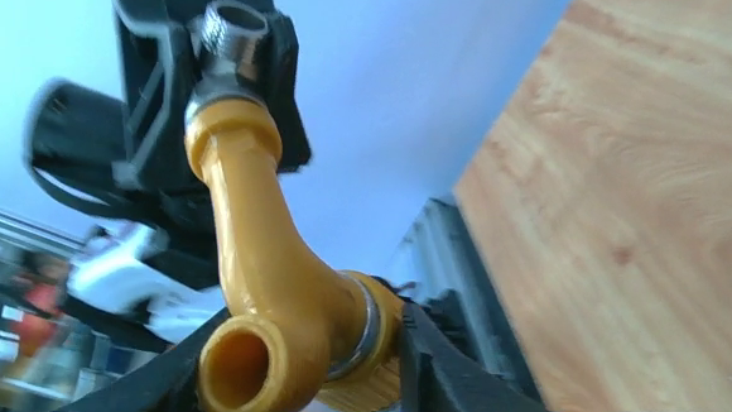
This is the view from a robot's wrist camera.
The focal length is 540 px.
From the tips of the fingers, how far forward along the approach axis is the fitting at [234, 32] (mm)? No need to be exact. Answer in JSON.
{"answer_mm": 65}

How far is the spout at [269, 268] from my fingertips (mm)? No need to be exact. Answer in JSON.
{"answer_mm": 37}

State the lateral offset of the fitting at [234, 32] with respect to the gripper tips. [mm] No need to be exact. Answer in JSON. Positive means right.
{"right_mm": -26}

